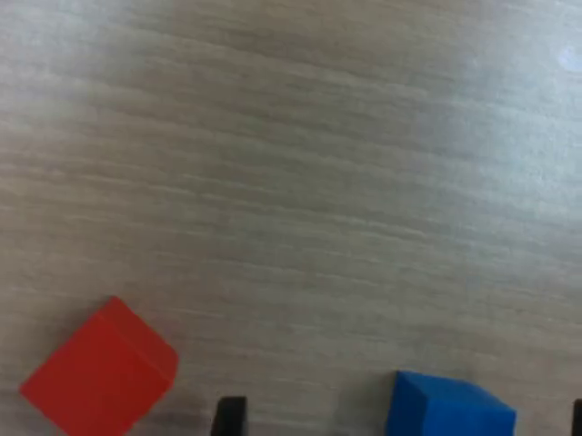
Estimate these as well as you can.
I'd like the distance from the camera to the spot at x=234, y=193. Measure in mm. Depth: 160 millimetres.
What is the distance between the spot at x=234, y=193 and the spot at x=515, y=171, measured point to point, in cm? approx 8.7 centimetres
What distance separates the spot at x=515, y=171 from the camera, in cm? Its depth is about 17.3 centimetres.
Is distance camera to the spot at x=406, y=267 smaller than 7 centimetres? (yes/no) no
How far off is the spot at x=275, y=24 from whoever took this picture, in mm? It's about 161 millimetres away.
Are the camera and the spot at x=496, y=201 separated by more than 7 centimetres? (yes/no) yes
